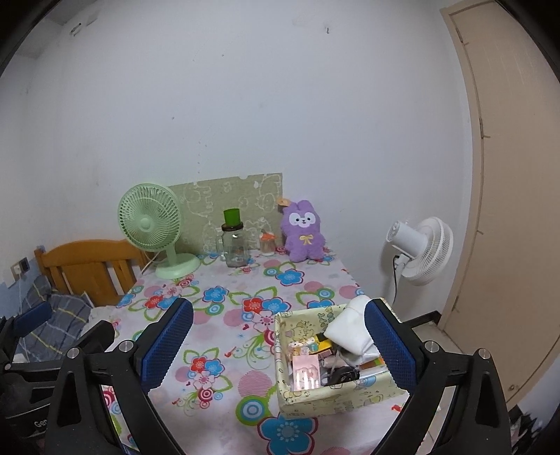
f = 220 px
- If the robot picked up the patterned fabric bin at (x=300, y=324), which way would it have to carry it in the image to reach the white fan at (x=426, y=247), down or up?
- up
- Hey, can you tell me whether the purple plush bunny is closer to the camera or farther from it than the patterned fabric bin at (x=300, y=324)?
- farther
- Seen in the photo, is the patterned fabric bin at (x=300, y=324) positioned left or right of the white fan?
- left
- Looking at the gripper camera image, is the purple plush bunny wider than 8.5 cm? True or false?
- true
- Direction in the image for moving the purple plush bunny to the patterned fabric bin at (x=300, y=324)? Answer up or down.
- down
